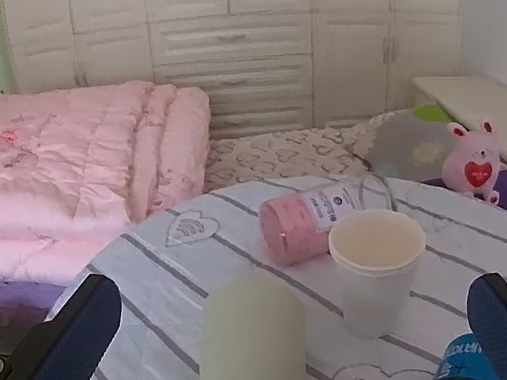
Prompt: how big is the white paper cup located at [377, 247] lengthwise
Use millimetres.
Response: The longest visible dimension of the white paper cup located at [377, 247] is 99mm.

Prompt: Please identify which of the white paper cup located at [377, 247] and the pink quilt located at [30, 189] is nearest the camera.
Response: Comparing the white paper cup located at [377, 247] and the pink quilt, the smaller distance from the camera belongs to the white paper cup.

